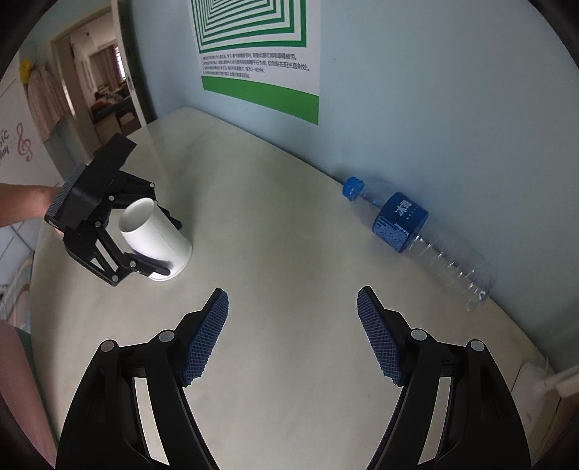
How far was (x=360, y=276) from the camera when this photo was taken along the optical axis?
0.244 meters

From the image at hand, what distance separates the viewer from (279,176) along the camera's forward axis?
1.186 ft

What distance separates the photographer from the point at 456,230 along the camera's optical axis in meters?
0.227

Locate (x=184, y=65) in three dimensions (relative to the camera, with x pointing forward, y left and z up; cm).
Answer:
(55.3, 39.2, 62.0)

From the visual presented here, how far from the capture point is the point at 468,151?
0.544 feet

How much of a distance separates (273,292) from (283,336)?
1.97 inches

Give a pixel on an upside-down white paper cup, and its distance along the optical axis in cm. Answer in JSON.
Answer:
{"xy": [155, 231], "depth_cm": 21.2}

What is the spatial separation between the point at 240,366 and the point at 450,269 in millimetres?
279

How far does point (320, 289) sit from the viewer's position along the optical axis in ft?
0.776

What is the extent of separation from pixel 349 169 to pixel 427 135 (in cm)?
14.6

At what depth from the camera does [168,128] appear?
56.5 cm

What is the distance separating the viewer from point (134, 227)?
0.218m

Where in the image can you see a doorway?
(104, 83)

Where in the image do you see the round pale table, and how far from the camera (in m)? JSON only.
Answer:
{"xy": [289, 235], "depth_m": 0.284}

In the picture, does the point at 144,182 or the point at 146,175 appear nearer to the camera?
the point at 144,182

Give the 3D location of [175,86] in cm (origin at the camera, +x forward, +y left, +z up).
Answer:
(73.1, 52.6, 67.6)

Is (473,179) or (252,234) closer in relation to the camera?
(473,179)

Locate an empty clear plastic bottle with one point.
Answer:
[402,222]

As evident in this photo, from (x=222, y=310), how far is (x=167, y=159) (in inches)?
18.48

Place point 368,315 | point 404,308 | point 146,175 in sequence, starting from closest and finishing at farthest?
point 368,315
point 404,308
point 146,175

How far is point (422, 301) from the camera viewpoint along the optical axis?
0.713ft

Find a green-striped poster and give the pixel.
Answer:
(253, 43)
